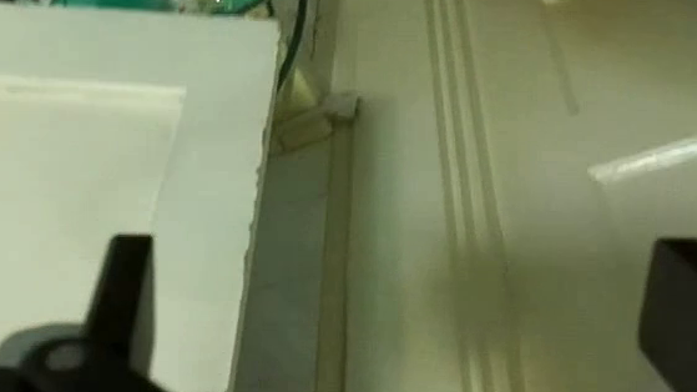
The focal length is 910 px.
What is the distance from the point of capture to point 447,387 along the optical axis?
69.4 cm

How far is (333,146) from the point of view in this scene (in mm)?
947

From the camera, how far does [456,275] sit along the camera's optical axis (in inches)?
30.32

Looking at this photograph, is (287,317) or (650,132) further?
(650,132)

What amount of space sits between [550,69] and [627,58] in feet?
0.271

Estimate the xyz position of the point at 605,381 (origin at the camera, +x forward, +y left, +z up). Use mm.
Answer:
(746, -196, -143)

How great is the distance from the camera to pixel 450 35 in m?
1.108

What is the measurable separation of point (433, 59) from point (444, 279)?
334mm

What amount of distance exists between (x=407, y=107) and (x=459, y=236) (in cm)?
21.2

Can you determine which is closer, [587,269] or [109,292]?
[109,292]

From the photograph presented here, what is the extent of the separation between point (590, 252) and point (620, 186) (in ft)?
0.273

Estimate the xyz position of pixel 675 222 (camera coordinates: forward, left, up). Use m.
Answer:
(0.833, -0.277, -0.022)

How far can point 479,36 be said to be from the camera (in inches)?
46.48

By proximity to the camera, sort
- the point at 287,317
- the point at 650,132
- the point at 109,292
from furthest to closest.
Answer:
the point at 650,132 > the point at 287,317 > the point at 109,292

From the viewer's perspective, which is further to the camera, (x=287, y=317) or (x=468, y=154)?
(x=468, y=154)

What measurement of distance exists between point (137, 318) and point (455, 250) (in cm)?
67.4

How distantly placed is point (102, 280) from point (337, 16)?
103.8 centimetres

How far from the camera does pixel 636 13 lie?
1097 millimetres

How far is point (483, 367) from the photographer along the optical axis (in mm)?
711

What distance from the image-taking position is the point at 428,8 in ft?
3.648

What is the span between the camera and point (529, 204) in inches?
36.16

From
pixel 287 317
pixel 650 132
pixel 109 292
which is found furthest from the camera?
pixel 650 132

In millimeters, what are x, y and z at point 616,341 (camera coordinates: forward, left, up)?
(772, -211, -116)
